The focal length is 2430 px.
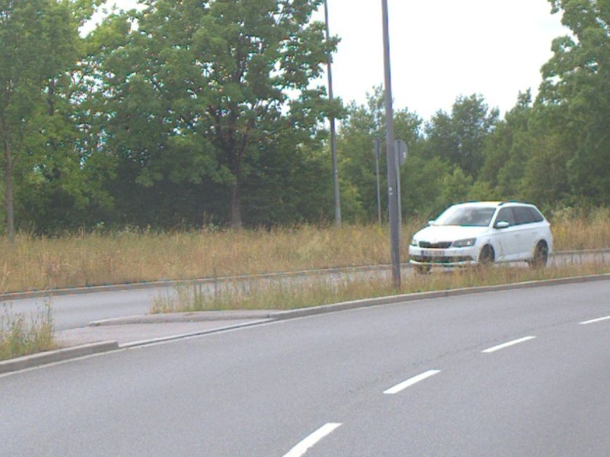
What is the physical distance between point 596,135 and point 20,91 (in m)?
23.9

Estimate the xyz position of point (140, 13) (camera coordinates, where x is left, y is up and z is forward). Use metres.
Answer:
(4.91, 6.41, 72.60)

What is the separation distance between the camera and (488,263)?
44.6 metres

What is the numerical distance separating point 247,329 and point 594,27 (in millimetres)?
49136

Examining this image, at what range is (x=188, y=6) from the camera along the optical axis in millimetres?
68448

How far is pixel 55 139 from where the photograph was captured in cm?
6823

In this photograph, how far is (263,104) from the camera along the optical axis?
68979 millimetres

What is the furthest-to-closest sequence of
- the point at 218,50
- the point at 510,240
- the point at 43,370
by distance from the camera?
the point at 218,50
the point at 510,240
the point at 43,370

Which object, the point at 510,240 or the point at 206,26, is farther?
the point at 206,26

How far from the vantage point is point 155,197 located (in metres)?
71.2

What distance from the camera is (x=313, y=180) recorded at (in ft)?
239

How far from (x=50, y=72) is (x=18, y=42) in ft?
3.50

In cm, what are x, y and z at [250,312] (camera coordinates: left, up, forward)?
(74, -113, 3287)

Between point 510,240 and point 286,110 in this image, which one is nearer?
point 510,240

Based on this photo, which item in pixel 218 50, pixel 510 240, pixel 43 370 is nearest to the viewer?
pixel 43 370

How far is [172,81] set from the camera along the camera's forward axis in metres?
67.4

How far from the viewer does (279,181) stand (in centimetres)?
7207

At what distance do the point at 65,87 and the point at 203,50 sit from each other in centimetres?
766

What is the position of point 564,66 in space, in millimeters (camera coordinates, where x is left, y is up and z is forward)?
(-8216, 5115, 77687)

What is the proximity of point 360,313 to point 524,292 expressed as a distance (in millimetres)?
6910

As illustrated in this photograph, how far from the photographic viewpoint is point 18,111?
2437 inches

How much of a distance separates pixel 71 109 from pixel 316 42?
24.6 ft
